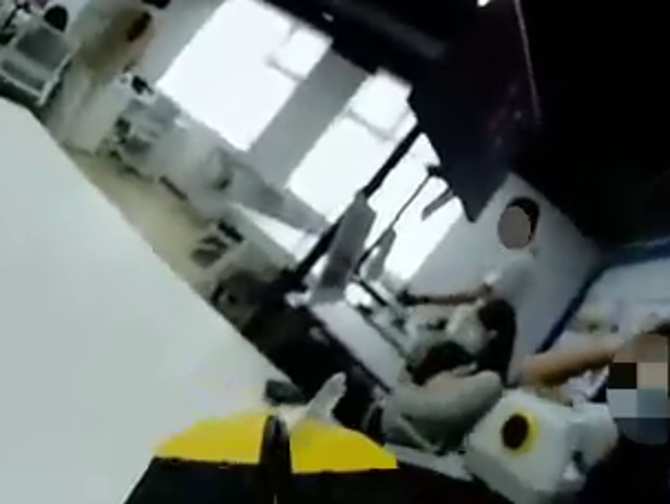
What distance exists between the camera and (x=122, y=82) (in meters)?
3.493

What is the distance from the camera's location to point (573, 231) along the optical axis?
407.8cm

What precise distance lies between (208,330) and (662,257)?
3135mm

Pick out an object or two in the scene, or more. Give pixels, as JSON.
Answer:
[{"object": "seated person", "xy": [653, 449]}]

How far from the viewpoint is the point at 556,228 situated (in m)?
4.117

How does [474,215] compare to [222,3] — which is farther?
[222,3]

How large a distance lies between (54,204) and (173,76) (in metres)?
4.744

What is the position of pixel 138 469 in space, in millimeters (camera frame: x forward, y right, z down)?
(363, -168, 202)

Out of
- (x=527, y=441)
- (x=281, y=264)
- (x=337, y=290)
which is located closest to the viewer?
(x=527, y=441)

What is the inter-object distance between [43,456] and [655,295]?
10.287 ft

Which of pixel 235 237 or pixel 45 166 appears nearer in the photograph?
pixel 45 166

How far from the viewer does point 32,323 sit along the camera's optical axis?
41.2 centimetres

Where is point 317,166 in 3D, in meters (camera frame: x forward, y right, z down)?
(4.638, -0.172, -0.847)

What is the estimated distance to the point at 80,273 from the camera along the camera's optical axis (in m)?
0.582

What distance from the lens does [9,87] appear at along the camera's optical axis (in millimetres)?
2359

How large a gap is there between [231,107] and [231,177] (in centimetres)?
82.3

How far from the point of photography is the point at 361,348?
93.5 centimetres

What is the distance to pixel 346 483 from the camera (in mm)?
80
